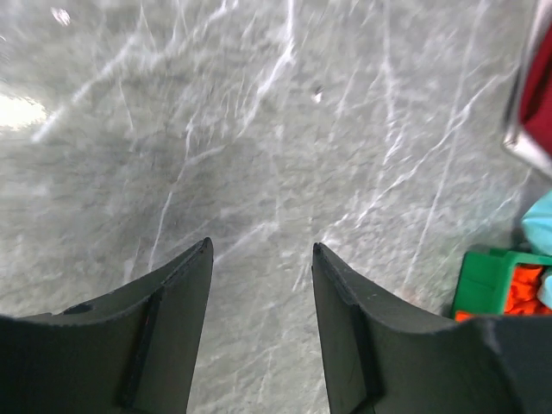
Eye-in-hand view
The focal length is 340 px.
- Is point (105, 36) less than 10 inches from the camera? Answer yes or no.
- Yes.
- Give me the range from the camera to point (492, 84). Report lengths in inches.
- About 16.7 inches.
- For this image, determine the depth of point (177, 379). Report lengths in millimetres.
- About 100 millimetres.
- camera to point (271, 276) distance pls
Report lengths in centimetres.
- About 27.8 centimetres.
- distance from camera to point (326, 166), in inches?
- About 11.4 inches.
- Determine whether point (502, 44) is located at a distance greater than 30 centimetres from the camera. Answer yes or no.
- Yes.
